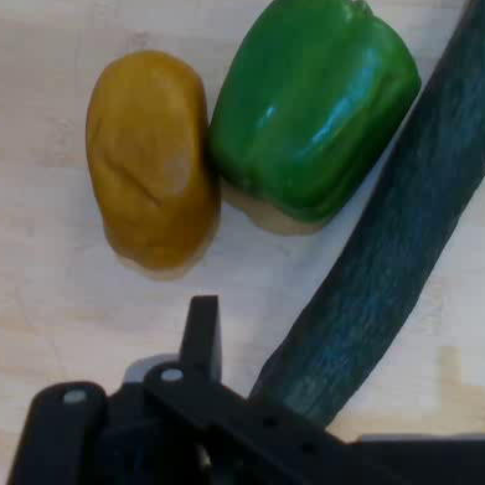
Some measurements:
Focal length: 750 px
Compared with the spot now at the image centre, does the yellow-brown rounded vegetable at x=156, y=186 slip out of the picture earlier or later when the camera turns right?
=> earlier
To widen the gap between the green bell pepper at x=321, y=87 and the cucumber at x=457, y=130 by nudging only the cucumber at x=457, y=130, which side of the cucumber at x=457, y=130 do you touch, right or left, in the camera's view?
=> left
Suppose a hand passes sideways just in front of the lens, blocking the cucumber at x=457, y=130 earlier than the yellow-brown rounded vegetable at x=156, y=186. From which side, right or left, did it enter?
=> right
